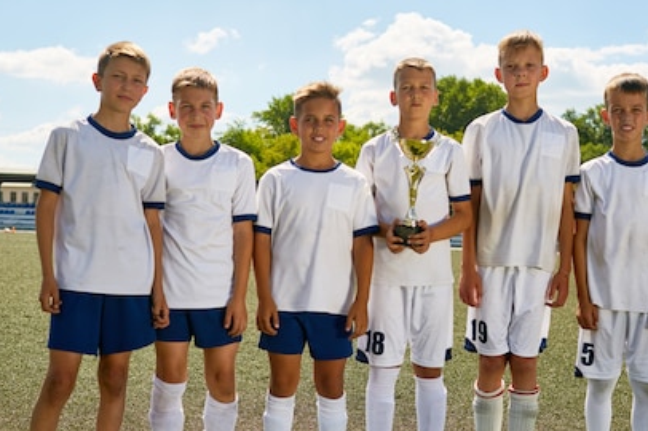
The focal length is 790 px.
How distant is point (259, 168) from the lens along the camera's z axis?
56895mm

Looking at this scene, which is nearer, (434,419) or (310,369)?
(434,419)

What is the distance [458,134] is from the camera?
242 feet

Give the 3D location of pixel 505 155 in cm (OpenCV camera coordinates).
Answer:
(96, -32, 412)

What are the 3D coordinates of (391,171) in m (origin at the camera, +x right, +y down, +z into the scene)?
(0.36, -0.23, 4.12)

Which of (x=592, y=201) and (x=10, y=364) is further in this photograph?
(x=10, y=364)

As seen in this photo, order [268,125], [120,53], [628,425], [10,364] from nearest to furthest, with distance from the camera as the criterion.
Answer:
[120,53] < [628,425] < [10,364] < [268,125]

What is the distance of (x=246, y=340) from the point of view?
8.69 m

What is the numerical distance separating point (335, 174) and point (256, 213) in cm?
44

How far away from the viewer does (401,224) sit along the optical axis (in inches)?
151

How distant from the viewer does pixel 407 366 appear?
742 centimetres

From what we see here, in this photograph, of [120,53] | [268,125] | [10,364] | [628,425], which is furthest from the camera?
[268,125]

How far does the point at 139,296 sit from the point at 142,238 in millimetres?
265

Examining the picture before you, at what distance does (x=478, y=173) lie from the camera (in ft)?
13.8

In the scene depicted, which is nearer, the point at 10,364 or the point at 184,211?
the point at 184,211

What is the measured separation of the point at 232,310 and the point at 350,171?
0.92 meters

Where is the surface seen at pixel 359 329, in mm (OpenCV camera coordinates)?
(178, 565, 3864)

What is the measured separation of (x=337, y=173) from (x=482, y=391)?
4.61 feet

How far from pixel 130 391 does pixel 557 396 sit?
3.40 m

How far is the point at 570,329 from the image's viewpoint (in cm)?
1013

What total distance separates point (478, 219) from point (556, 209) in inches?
16.3

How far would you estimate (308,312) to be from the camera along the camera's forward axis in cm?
389

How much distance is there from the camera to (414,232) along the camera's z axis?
3804 millimetres
